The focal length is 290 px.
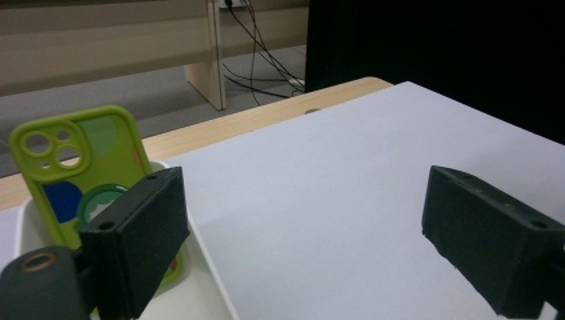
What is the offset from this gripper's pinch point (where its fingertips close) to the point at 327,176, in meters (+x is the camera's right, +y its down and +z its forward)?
(0.049, 0.013, 0.264)

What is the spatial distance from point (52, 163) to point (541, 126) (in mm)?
1265

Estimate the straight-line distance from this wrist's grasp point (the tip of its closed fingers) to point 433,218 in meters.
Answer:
0.05

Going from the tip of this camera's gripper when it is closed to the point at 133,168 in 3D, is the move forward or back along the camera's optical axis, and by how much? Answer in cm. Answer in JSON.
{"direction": "forward", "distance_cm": 10.6}

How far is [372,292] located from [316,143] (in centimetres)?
23.2

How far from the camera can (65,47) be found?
1276mm

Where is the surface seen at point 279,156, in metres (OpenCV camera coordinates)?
(-0.004, -0.006, 0.405)

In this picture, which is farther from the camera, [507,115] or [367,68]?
[367,68]

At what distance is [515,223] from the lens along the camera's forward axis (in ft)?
0.21

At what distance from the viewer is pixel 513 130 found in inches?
19.42

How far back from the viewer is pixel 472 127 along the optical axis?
0.49 metres

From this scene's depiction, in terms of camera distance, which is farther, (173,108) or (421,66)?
(173,108)

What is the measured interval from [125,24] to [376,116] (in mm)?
1355

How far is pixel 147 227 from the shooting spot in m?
0.07

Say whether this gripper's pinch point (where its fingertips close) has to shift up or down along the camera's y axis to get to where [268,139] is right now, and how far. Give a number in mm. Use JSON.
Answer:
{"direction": "up", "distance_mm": 40}

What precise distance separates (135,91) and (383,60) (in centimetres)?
170.0

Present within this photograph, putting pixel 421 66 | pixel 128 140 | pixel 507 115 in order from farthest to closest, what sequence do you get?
pixel 421 66, pixel 507 115, pixel 128 140

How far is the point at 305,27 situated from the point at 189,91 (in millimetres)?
930

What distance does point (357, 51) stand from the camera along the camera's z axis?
1.45 meters

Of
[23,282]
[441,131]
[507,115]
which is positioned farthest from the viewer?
[507,115]

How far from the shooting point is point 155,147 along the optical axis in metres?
0.45

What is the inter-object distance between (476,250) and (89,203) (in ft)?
0.76

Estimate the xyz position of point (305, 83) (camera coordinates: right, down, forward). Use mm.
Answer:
(126, -413, 1546)

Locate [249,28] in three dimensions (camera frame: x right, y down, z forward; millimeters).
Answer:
(-185, -754, 1648)

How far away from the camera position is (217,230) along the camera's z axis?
0.30 metres

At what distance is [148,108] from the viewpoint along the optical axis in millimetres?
1894

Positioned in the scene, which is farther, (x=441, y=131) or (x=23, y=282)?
(x=441, y=131)
